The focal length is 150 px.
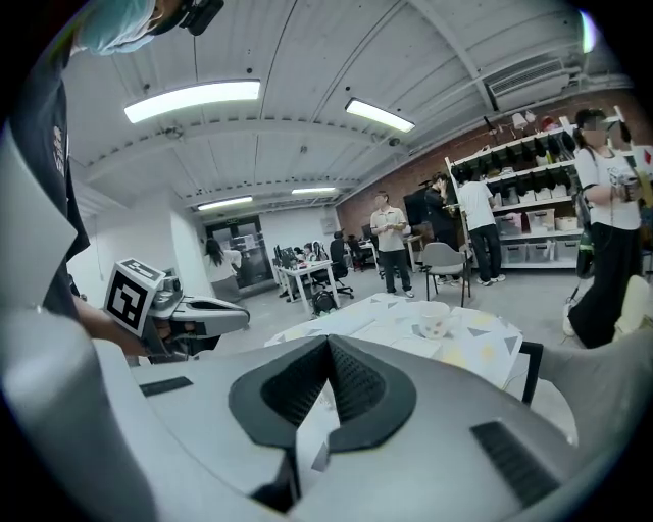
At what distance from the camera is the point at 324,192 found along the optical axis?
15.918ft

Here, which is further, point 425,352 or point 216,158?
point 216,158

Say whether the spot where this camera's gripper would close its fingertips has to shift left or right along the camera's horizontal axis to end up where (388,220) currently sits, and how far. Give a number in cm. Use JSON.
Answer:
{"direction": "right", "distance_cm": 84.8}

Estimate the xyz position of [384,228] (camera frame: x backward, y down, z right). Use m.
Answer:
(-1.999, -0.433, 0.751)

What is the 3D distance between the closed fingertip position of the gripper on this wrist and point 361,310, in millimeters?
690

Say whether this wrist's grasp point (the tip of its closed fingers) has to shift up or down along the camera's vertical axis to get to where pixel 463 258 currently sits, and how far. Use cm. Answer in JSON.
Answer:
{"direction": "up", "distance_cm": 7.7}

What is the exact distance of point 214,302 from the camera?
21.2cm

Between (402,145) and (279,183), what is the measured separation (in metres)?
3.11

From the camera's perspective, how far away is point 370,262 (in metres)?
4.85

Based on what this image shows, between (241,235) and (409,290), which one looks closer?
(409,290)

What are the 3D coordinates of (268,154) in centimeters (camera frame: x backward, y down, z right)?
(-241.3, -197.0, -110.9)

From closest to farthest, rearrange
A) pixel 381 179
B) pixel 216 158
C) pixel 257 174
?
1. pixel 216 158
2. pixel 257 174
3. pixel 381 179

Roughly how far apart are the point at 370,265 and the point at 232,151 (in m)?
4.58

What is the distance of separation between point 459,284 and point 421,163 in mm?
2688

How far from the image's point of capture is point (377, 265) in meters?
4.09

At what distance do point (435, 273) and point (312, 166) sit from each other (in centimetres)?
334.8

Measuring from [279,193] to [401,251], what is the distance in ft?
12.60

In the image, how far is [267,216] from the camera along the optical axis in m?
4.65

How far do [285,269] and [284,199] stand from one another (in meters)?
2.68

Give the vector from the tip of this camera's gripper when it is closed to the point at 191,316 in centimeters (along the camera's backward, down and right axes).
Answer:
(-3.9, 1.5, -16.1)

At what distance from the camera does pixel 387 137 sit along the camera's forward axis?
2.19 meters

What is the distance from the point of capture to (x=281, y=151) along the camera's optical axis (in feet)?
7.97

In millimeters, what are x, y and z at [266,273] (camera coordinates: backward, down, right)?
(-4872, 431, -2048)

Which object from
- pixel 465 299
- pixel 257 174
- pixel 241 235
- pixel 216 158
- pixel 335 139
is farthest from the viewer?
pixel 241 235

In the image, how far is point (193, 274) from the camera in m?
2.68

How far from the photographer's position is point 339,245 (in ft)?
8.97

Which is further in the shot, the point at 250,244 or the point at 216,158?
the point at 250,244
